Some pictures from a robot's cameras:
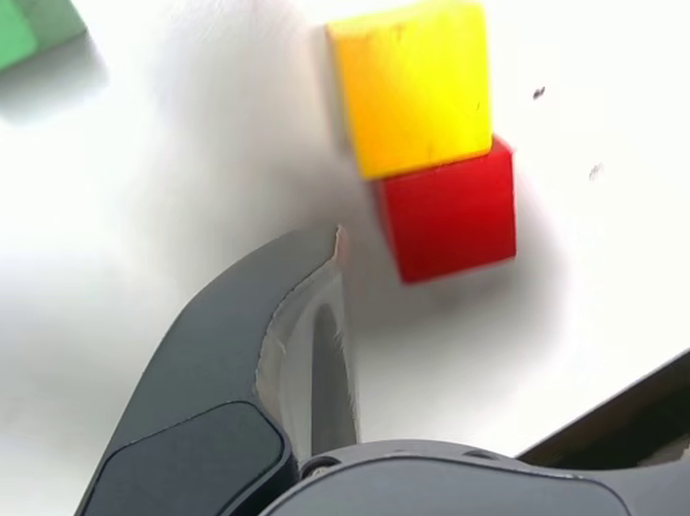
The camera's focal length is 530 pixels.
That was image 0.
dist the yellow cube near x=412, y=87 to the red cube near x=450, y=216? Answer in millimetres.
approx. 41 millimeters
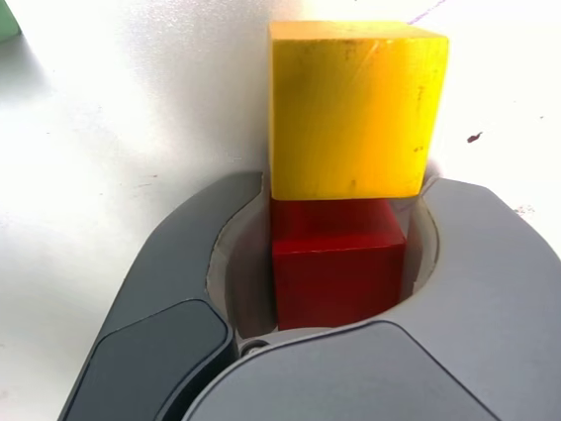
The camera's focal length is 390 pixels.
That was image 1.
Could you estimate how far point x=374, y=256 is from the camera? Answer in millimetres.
approx. 106 millimeters
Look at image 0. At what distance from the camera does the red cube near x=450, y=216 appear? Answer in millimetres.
approx. 162 millimeters
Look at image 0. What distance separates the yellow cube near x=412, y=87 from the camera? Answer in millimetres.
approx. 142 millimeters
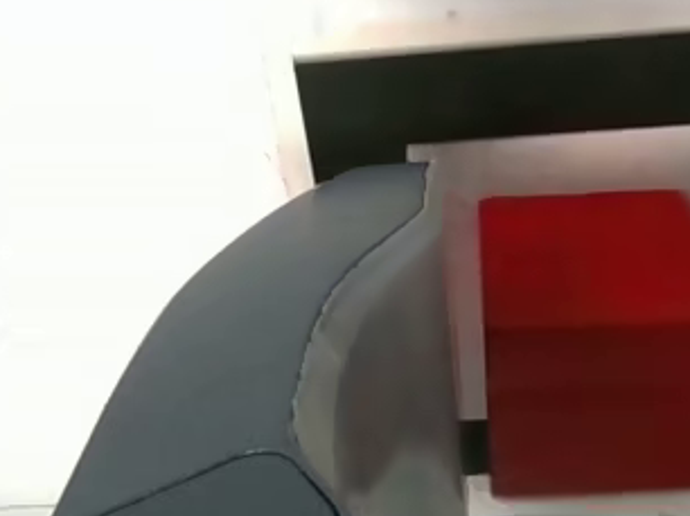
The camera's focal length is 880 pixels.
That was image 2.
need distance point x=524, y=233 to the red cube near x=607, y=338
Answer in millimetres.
approx. 29 millimeters
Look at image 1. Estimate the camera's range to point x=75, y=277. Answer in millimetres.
approx. 161 millimeters
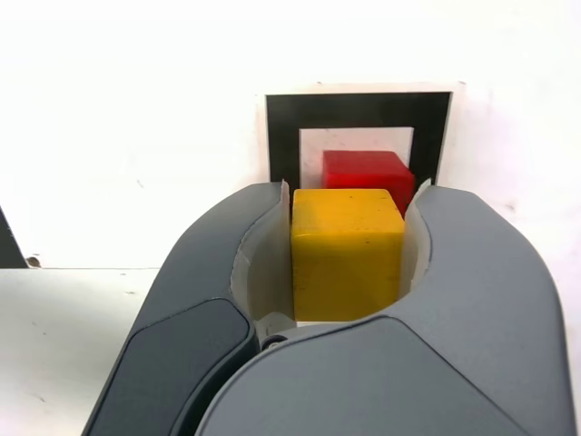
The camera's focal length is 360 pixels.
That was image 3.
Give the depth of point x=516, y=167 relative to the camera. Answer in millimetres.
approx. 200 millimeters
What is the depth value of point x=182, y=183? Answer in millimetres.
approx. 210 millimeters
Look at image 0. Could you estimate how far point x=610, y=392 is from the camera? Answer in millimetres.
approx. 273 millimeters
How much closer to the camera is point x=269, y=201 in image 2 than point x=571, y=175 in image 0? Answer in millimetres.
39 millimeters
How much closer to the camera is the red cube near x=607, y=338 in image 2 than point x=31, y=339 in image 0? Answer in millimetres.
84 millimeters
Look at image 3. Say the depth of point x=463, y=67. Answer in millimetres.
approx. 177 millimeters
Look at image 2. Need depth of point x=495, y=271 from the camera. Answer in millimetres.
approx. 148 millimeters
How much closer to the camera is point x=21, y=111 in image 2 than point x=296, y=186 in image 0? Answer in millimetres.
34 millimeters
